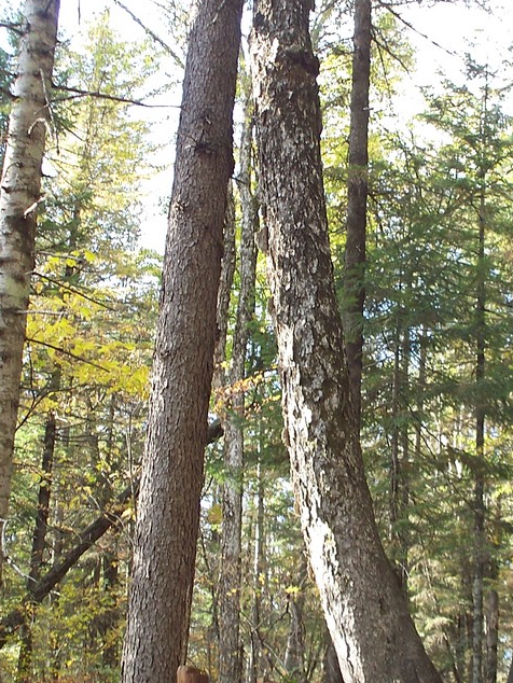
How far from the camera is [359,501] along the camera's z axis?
7.38m

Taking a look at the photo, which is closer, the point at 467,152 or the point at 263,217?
the point at 263,217

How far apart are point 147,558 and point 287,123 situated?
3.61 meters

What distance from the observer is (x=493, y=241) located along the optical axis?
17259 mm

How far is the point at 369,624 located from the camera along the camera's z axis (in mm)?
7078

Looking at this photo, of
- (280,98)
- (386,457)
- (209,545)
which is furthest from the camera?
(209,545)

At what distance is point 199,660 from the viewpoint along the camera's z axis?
1582 centimetres

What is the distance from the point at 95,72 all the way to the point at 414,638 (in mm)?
13392

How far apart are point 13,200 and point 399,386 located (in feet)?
28.5

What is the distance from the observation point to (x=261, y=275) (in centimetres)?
1744

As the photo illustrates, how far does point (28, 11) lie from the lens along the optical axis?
5641 millimetres

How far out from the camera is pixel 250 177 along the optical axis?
16.1 m

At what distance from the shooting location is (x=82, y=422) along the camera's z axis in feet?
53.9

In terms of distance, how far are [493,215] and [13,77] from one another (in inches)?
497

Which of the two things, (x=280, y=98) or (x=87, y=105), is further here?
(x=87, y=105)

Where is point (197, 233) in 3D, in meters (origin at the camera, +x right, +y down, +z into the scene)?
(-0.49, -0.92, 8.77)

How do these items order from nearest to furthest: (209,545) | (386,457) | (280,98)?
1. (280,98)
2. (386,457)
3. (209,545)

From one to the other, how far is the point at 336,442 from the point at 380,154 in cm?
1180

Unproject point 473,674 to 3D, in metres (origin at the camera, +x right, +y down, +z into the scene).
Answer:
(4.50, 6.91, 21.13)

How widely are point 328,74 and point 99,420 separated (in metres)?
6.62

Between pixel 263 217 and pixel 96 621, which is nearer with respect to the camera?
pixel 263 217

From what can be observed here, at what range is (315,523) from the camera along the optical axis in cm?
744

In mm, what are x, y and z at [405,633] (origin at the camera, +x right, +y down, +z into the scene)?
(1028, 2010, 7048)
